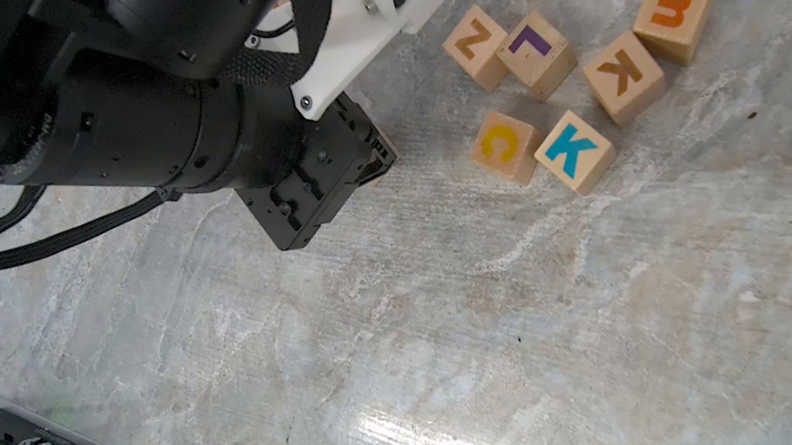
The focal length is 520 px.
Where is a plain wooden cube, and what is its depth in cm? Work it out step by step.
Location: (535, 53)
Edge pixels: (511, 31), (562, 82)
Span in pixels = sqrt((562 - 511)**2 + (82 - 31)**2) = 72 px
Real span ~ 3.9 cm
Depth = focal length * real span / span in pixels = 520 * 3.9 / 72 = 28.2 cm
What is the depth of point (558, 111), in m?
0.308
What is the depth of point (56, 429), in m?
0.474
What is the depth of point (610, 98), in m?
0.267
